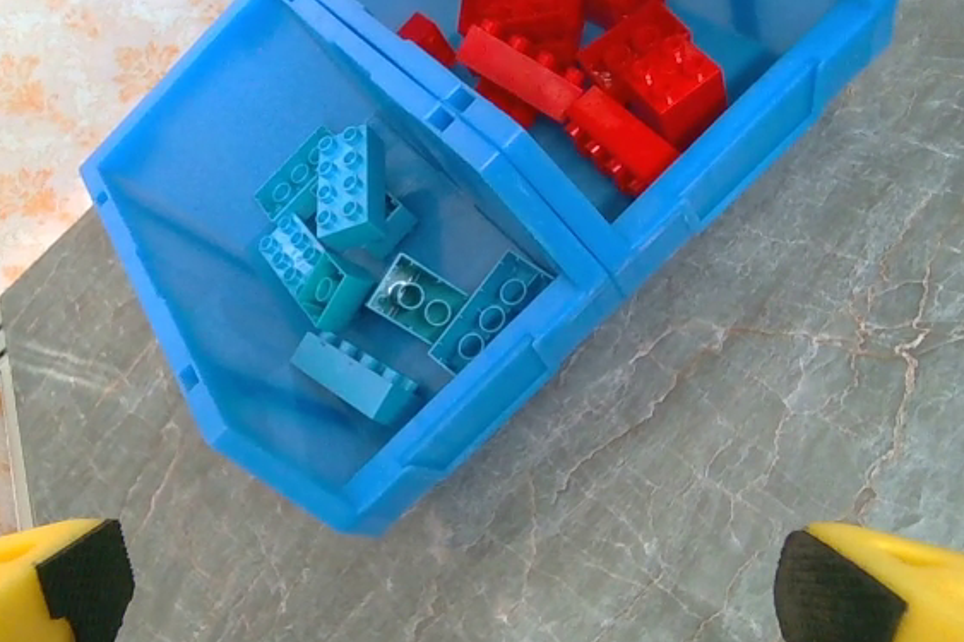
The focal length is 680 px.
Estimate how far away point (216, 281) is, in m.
0.358
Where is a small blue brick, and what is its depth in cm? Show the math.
Location: (368, 386)
Opposite edges: (344, 399), (370, 356)
Apparent size = √((370 - 344)² + (399 - 356)²) = 50 px
True size ≈ 2.4 cm
Depth = focal length × true size / apparent size = 680 × 2.4 / 50 = 32.6 cm
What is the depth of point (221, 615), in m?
0.353
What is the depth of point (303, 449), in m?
0.278
